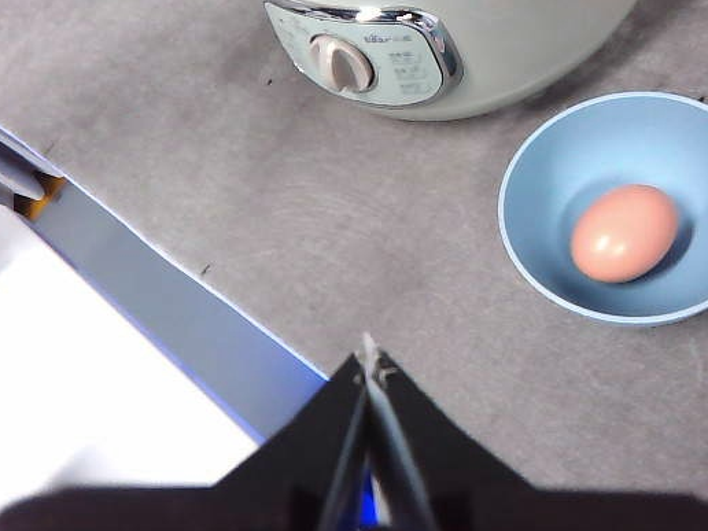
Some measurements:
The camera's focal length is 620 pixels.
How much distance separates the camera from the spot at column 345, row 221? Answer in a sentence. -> The picture puts the spot at column 345, row 221 at a depth of 409 mm.
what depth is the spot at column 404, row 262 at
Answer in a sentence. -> Looking through the camera, the spot at column 404, row 262 is about 382 mm away.
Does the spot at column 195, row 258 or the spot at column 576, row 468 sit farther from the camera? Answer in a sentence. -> From the camera's viewpoint, the farther of the spot at column 195, row 258 and the spot at column 576, row 468 is the spot at column 195, row 258.
